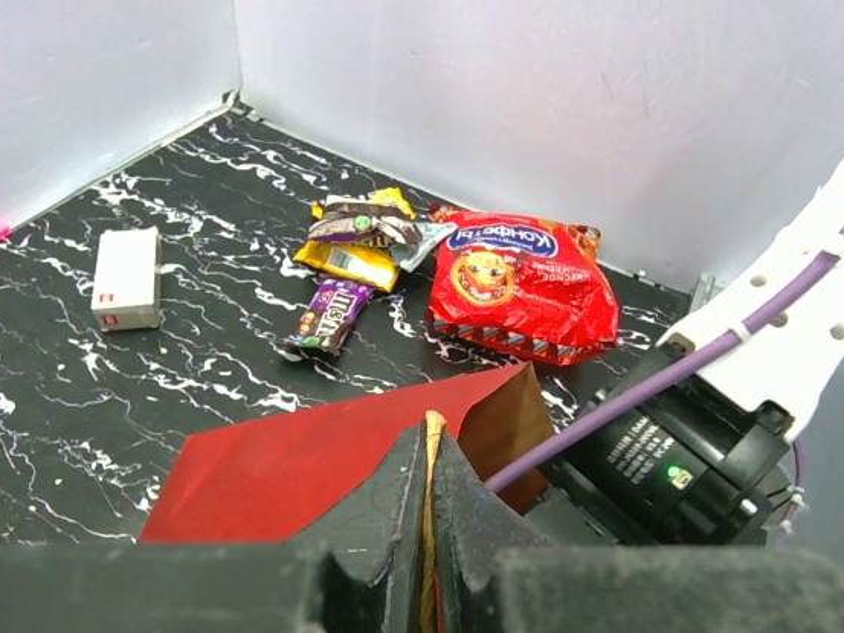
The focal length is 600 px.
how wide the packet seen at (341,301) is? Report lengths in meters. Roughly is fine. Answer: 0.05 m
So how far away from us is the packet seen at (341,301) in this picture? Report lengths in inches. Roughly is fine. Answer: 25 in
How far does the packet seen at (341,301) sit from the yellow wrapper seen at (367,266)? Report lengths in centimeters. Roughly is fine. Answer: 6 cm
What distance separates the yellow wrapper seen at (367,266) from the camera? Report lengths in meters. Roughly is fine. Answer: 0.67 m
